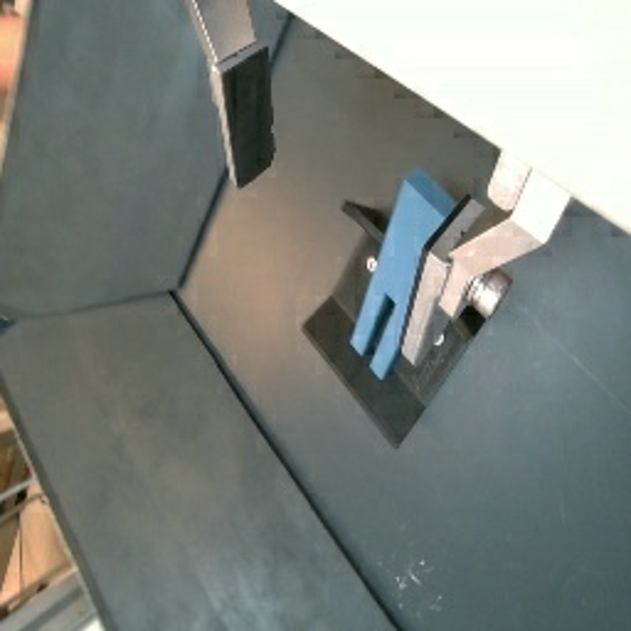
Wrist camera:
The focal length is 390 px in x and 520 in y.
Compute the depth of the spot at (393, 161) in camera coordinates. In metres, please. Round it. The depth is 0.35 m.
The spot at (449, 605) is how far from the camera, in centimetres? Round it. The spot at (449, 605) sits about 35 cm away.
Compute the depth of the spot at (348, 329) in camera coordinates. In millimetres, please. Around 368 mm.
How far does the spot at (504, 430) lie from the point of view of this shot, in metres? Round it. Looks like 0.32 m.
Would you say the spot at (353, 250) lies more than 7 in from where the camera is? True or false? true
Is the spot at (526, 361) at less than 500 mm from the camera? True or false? true
